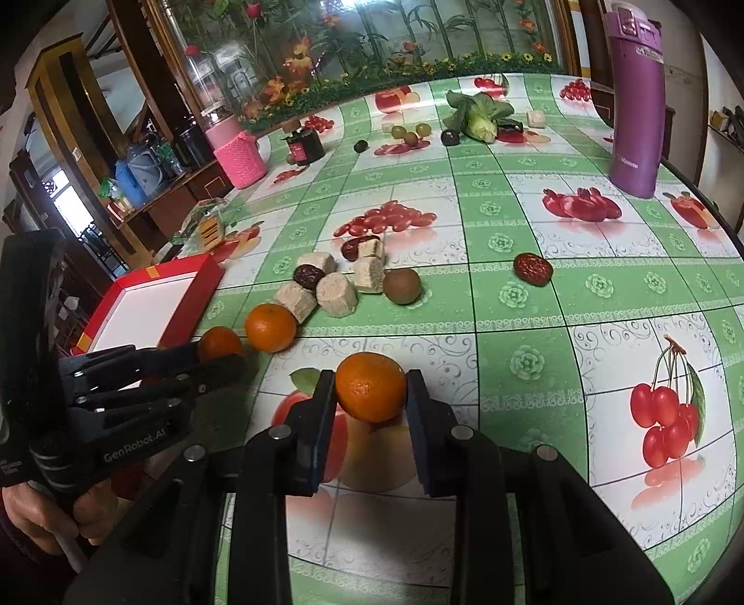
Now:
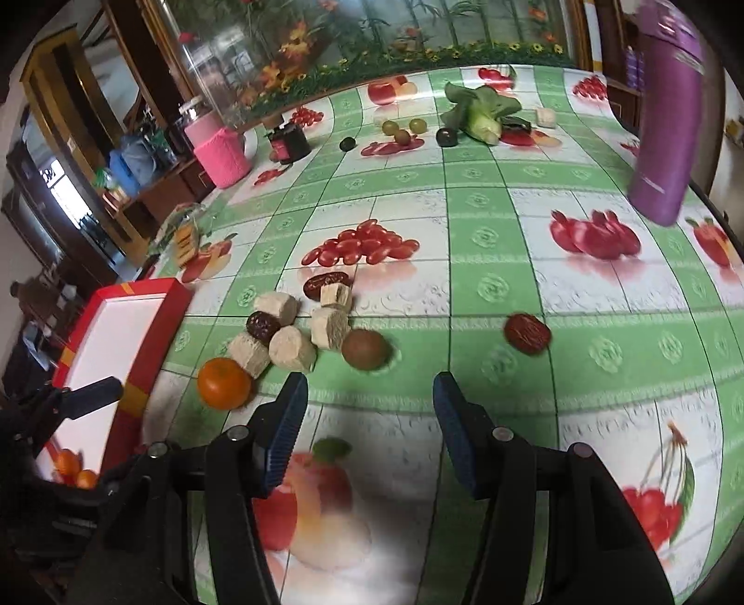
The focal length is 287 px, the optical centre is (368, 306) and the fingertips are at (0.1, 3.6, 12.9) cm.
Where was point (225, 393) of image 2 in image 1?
[273, 333]
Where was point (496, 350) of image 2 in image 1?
[509, 284]
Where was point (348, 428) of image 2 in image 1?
[392, 352]
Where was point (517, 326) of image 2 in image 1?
[525, 263]
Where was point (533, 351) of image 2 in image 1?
[539, 282]
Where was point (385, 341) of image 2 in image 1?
[419, 279]
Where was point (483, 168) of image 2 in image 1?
[483, 160]
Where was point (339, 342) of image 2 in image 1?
[379, 283]
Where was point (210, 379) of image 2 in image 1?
[259, 320]
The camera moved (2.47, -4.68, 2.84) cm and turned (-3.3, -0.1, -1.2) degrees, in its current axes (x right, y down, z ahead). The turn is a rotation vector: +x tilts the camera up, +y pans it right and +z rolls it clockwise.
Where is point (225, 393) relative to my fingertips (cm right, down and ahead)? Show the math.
Same point in image 1: (273, 333)
Lens distortion: too large to triangulate
Depth by eye: about 14.9 cm
Right of the camera: about -8.5 cm
Down from the camera: about 5.1 cm
Offset = (right, down, depth) - fingertips = (-8.5, 5.1, 14.9) - (0.1, 3.6, 12.9) = (-8.6, 1.5, 2.0) cm
Between the fingers? no
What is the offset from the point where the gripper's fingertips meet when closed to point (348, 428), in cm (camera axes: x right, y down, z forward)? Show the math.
Same point in image 1: (392, 352)
Lens distortion: too large to triangulate
Depth by eye: about 14.1 cm
Right of the camera: about -1.1 cm
Down from the camera: about 6.4 cm
Offset = (right, down, depth) - fingertips = (-1.1, 6.4, 14.1) - (0.1, 3.6, 12.9) = (-1.2, 2.8, 1.2) cm
Between the fingers? no
